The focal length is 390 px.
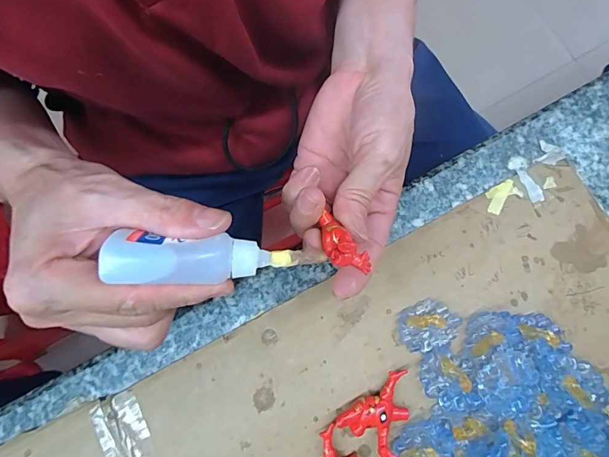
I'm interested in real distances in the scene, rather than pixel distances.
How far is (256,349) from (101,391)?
104 millimetres

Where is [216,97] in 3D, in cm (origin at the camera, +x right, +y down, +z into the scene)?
(-6.4, -9.7, 28.4)

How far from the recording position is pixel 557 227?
9.82 inches

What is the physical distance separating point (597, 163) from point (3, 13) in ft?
1.16

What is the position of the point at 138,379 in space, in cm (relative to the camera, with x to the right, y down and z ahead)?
(-10.7, 9.7, 27.3)

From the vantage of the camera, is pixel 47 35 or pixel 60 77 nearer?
pixel 47 35

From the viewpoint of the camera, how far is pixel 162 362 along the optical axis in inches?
10.68

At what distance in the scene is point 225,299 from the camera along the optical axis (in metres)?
0.27

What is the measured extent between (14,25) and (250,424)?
24.8 centimetres

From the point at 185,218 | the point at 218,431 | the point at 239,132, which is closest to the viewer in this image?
the point at 185,218

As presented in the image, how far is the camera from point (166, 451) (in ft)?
0.85

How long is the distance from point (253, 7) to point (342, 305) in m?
0.19

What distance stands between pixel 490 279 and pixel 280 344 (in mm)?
144

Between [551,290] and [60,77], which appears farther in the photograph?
[551,290]

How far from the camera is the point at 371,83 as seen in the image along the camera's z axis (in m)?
0.22

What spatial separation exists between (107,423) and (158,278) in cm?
15.1

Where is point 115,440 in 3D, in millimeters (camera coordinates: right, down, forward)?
(-115, 129, 261)

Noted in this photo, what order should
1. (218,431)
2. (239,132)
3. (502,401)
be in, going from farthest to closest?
(239,132), (218,431), (502,401)

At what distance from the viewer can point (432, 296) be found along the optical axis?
255 mm

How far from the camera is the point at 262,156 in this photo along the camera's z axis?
0.39m

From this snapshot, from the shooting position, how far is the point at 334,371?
0.26 m

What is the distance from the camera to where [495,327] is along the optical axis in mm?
236
